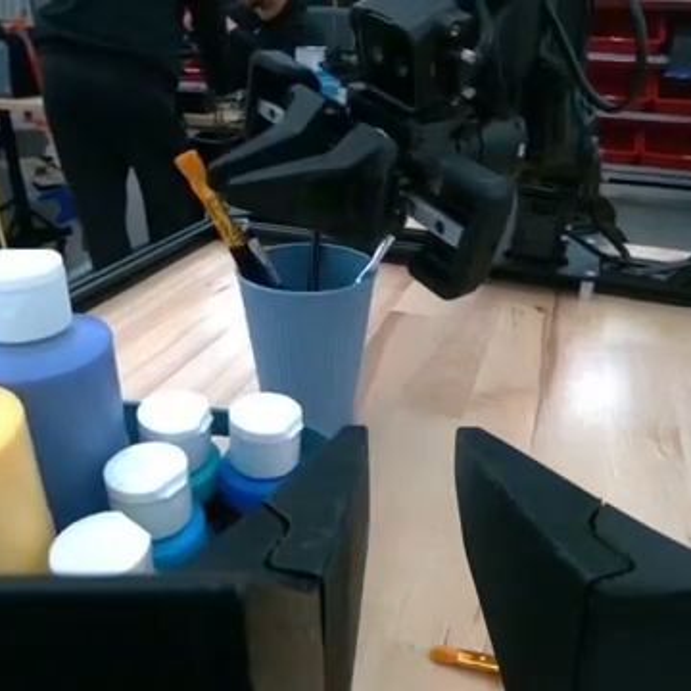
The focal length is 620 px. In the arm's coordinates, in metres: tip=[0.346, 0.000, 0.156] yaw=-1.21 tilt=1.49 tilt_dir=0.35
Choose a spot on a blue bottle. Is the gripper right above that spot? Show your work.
Blue bottle: at (39, 348)
Where the gripper would land: below the image
Offset right in the image: about -0.108 m
Offset up in the image: about 0.085 m
Image right, in the arm's axes = (cos(yaw), sin(yaw)) = (cos(-1.21), sin(-1.21)) = (0.353, -0.936)
Image up, in the arm's axes = (-sin(yaw), cos(yaw)) = (0.936, 0.353)
Move = offset right * image right + offset up * image up = -0.108 * (0.353, -0.936) + 0.085 * (0.936, 0.353) = (0.041, 0.131) m
New position = tip + move = (0.346, 0.000) + (0.041, 0.131) = (0.387, 0.131) m
Length of the move = sqrt(0.041^2 + 0.131^2) = 0.137 m
Lined up (within 0.02 m)? 0.137 >= 0.02, so no
